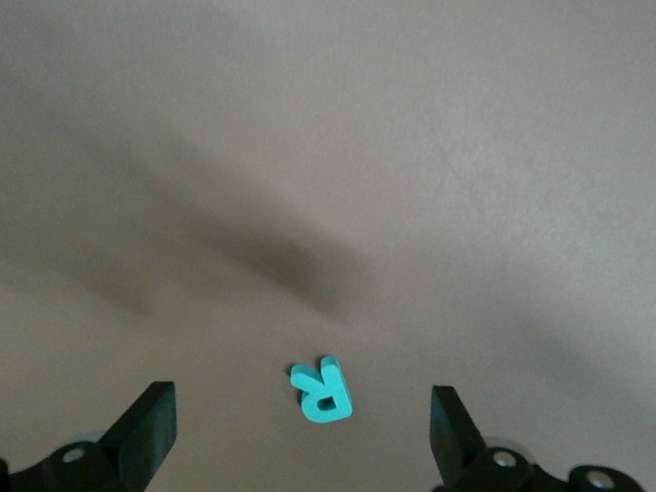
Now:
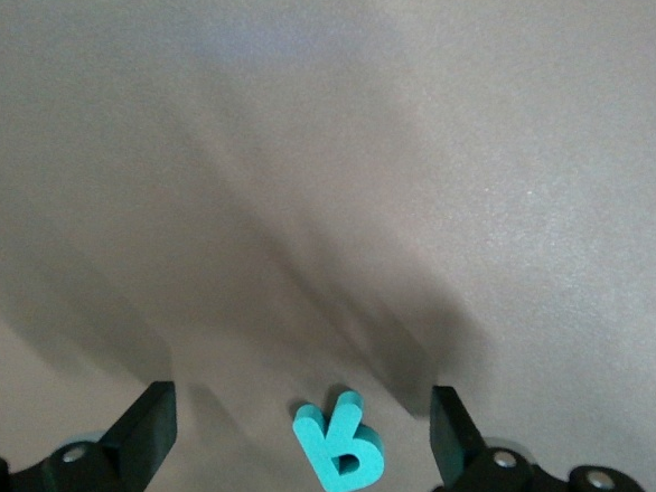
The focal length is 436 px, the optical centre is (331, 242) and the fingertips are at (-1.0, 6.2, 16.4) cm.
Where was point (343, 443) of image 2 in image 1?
[323, 390]
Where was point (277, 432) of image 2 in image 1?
[270, 385]
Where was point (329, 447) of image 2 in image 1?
[312, 393]
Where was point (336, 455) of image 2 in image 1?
[318, 398]
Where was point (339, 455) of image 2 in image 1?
[321, 398]
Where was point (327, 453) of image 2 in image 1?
[311, 396]
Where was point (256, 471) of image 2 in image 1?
[254, 412]
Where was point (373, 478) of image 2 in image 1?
[346, 413]
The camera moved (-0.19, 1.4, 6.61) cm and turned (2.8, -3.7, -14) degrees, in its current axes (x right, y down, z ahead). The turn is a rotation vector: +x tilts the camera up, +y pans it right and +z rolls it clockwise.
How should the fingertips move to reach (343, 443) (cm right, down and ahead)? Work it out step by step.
Match in image 1: (323, 390)
Lens distortion: small
With the camera's turn undone = (323, 390) rotated by (-2.8, 3.7, 14) degrees = (312, 411)
Shift in y = 411 - 443 = -32 px
Pixels from centre = 411 - 242 = 169 px
Depth = (focal length · move down - pixels from centre · move ahead) / shift = (436 · 1.4 - 169 · 6.61) / (-32) = (610.4 - 1117.09) / (-32) = -506.69 / (-32) = 15.8 cm
Right of the camera = (x - centre x) · depth / focal length = (343 - 331) · 15.8 / 436 = 0.4 cm
Down from the camera = (y - centre y) · depth / focal length = (443 - 242) · 15.8 / 436 = 7.3 cm
Offset = (right, down, depth) - fingertips = (0.4, 7.3, 15.8) - (-1.0, 6.2, 16.4) = (1.4, 1.1, -0.6) cm
Between the fingers? maybe
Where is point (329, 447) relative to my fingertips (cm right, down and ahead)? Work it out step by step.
Match in image 1: (312, 393)
Lens distortion: small
With the camera's turn undone = (312, 393) rotated by (-2.8, 3.7, 14) degrees = (301, 411)
Shift in y = 411 - 447 = -36 px
Pixels from centre = 411 - 242 = 169 px
Depth = (focal length · move down - pixels from centre · move ahead) / shift = (436 · 1.4 - 169 · 6.61) / (-36) = (610.4 - 1117.09) / (-36) = -506.69 / (-36) = 14.1 cm
Right of the camera = (x - centre x) · depth / focal length = (329 - 331) · 14.1 / 436 = -0.1 cm
Down from the camera = (y - centre y) · depth / focal length = (447 - 242) · 14.1 / 436 = 6.6 cm
Offset = (right, down, depth) - fingertips = (-0.1, 6.6, 14.1) - (-1.0, 6.2, 16.4) = (0.9, 0.4, -2.3) cm
Between the fingers? yes
